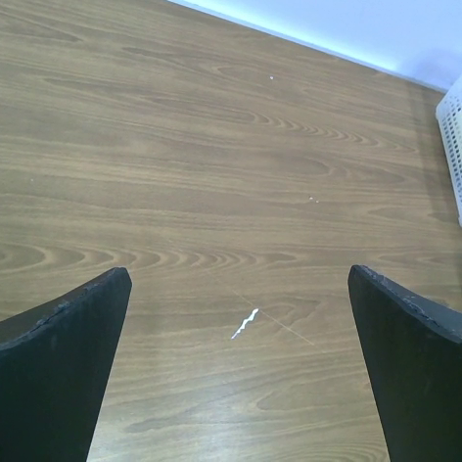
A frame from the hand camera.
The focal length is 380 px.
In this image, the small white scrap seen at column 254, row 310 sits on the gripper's right.
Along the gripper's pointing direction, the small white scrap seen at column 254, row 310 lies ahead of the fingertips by 12.1 centimeters.
